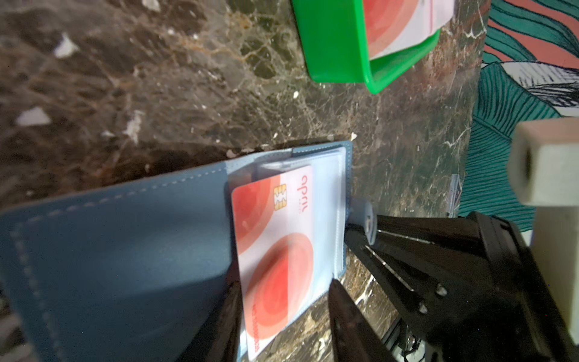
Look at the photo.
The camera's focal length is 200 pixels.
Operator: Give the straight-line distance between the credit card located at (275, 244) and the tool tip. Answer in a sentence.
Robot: Right now, the credit card located at (275, 244) is 2 centimeters from the gripper tips.
